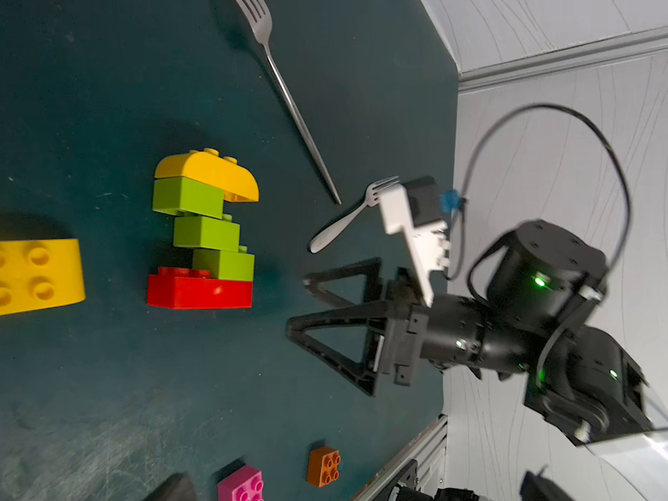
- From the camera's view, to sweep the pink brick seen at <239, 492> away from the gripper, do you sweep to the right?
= no
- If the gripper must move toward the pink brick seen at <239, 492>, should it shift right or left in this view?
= left
